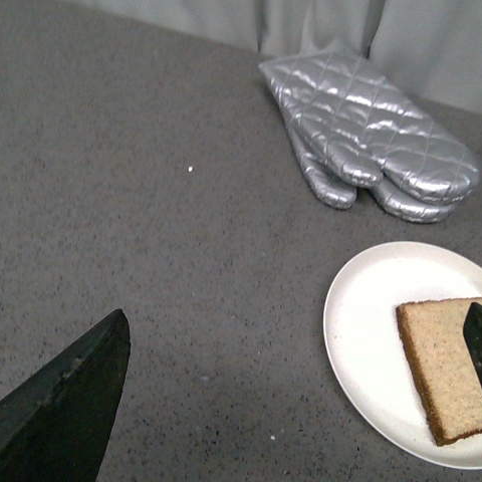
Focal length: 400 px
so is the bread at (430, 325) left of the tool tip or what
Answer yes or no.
No.
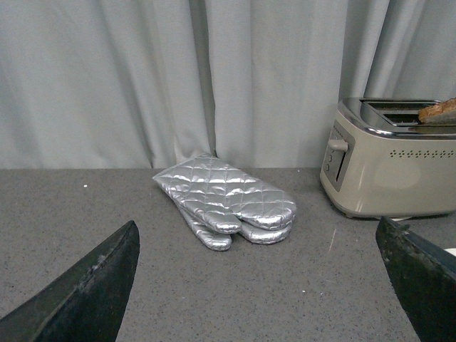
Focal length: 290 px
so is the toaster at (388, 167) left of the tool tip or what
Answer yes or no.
No.
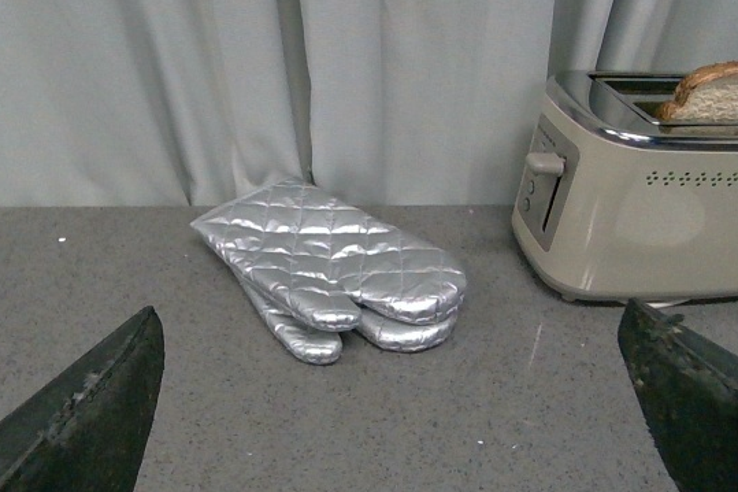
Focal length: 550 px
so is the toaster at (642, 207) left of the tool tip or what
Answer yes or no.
No.
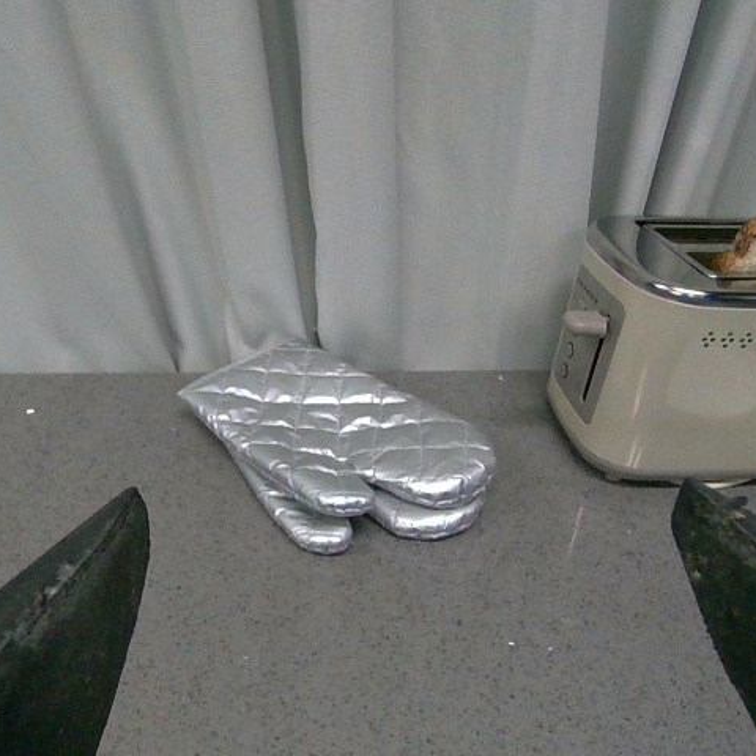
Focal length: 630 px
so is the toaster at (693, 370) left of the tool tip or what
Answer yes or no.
No.
